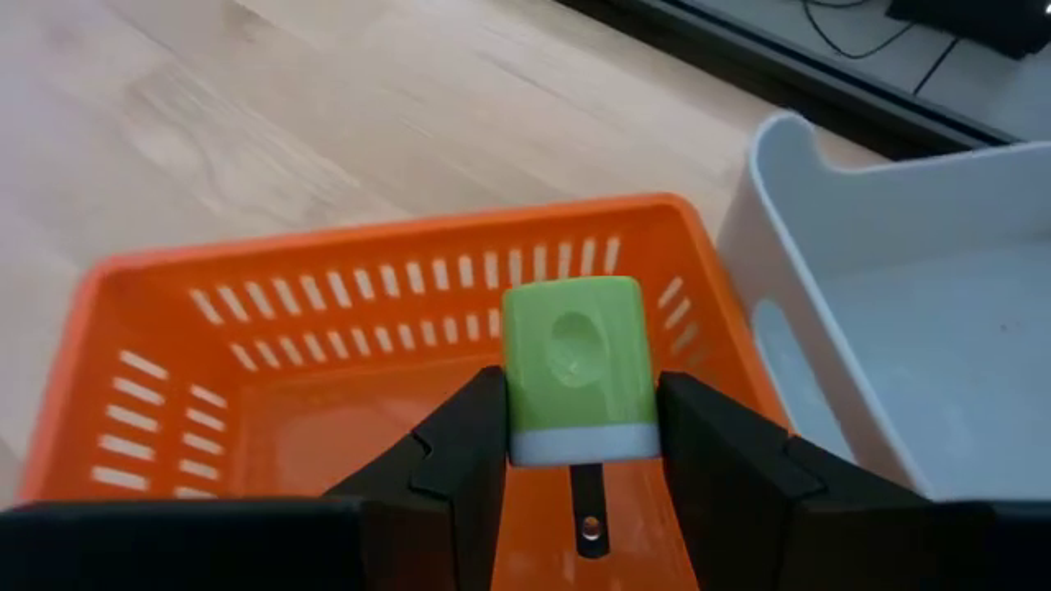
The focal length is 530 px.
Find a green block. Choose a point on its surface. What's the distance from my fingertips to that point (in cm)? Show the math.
Where the fingertips would meet: pixel (581, 390), depth ≈ 10.9 cm
Green block: pixel (575, 319), depth ≈ 10.3 cm
Ahead = object depth - fingertip depth = 10.3 - 10.9 = -0.6 cm
Right of the fingertips ≈ -0.2 cm
Down from the fingertips ≈ -1.5 cm
Distance = sqrt(ahead^2 + right^2 + down^2) = sqrt((-0.6)^2 + (-0.2)^2 + (-1.5)^2) = 1.6 cm
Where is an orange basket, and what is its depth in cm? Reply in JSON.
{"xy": [260, 355], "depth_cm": 16.3}
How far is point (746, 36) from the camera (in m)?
0.253
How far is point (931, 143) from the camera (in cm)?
22.9
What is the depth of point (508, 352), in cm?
10.4
